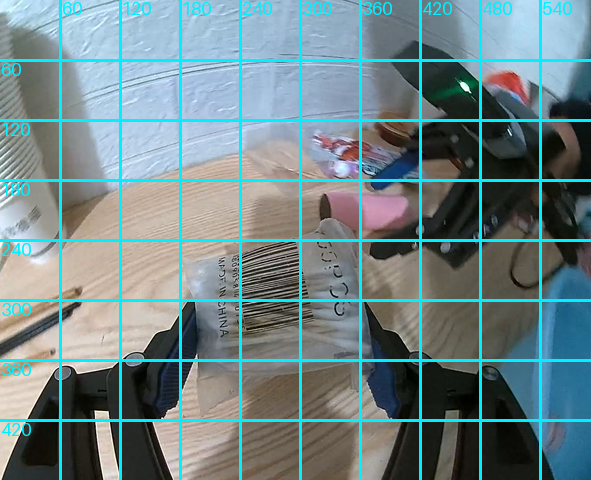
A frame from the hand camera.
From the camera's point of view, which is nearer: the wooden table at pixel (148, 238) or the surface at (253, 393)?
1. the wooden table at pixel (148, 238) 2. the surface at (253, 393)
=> 2.
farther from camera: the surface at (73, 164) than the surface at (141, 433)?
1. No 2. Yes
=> 2.
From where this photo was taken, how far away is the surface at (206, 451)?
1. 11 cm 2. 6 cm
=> 1.
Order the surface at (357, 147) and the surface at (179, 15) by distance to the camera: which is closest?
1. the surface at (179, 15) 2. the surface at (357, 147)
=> 1.
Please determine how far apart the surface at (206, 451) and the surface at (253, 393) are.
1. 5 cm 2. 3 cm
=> 1.
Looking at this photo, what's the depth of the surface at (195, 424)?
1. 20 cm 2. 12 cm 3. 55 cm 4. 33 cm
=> 2.
